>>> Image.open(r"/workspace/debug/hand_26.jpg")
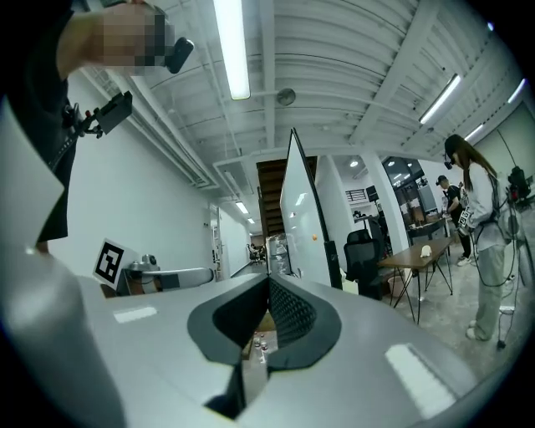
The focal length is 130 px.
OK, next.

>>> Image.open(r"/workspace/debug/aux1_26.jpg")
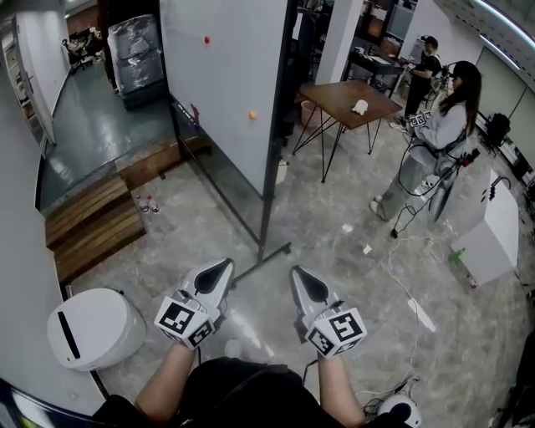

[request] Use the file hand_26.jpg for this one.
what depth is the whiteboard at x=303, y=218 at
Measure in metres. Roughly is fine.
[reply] 0.7m
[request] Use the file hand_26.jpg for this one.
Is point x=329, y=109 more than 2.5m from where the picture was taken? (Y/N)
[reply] N
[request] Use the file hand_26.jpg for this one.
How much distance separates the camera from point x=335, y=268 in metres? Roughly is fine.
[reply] 0.4m
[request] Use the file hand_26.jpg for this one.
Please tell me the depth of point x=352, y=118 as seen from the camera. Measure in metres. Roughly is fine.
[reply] 1.6m
